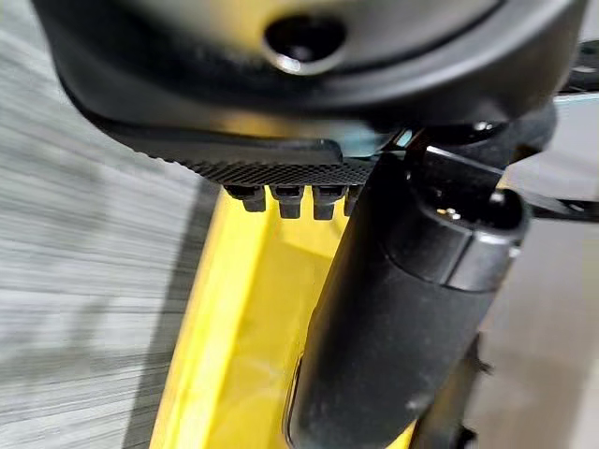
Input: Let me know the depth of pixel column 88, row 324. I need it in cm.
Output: About 56 centimeters.
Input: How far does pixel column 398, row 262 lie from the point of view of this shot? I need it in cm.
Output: About 6 centimeters.
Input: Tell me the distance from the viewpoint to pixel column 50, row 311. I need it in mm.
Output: About 510 millimeters.
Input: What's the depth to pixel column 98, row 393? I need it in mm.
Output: About 591 millimeters.
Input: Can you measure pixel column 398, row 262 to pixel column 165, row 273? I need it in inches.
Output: About 28 inches.
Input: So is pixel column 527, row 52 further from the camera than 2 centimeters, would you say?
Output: Yes.
